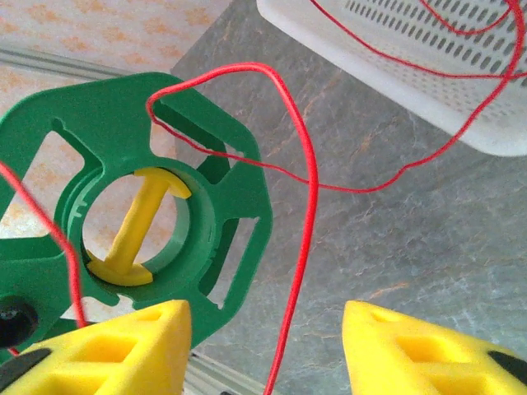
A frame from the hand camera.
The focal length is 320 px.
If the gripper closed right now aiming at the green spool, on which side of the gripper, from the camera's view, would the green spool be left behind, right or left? Left
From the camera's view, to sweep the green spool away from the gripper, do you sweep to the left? Yes
